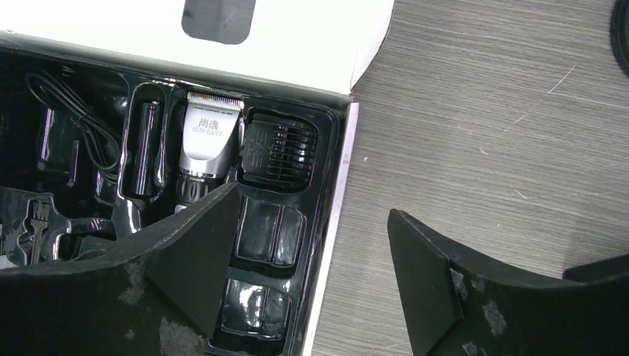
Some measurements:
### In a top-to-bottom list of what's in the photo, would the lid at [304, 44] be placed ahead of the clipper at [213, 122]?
yes

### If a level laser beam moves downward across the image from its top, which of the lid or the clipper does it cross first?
the lid

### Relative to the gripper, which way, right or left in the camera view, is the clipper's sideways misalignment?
left

